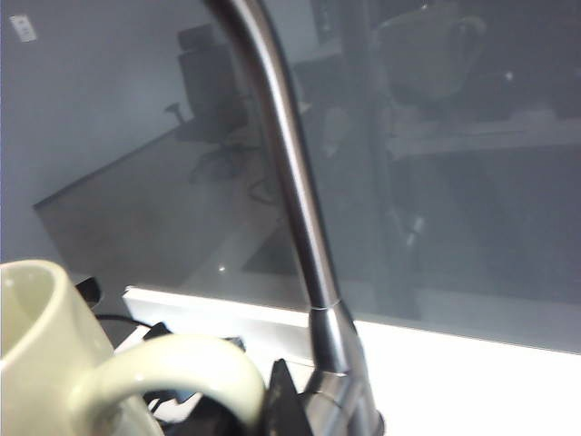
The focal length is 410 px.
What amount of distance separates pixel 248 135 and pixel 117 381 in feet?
0.92

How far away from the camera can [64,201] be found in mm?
494

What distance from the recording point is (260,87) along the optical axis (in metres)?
0.23

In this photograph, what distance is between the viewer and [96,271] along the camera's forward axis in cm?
54.7

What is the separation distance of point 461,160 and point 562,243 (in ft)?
0.28

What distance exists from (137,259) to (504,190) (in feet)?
1.31

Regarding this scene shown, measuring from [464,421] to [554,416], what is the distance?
2.63 inches

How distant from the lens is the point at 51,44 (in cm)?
37.7

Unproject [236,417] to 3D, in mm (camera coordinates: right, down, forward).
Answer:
(-11, 37, 77)

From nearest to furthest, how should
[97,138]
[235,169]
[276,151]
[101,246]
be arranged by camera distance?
[276,151] → [235,169] → [97,138] → [101,246]

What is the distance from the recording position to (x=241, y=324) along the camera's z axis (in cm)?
44.7

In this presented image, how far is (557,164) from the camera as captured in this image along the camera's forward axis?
0.25 m

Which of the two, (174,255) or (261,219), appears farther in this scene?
(174,255)

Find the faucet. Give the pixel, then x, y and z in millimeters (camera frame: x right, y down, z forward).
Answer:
(291, 200), at (-2, -10, 258)

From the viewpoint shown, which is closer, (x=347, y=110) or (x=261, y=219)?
(x=347, y=110)

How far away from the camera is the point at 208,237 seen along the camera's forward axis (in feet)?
1.39

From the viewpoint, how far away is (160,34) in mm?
327

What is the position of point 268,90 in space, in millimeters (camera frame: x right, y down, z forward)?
(-15, -70, 228)
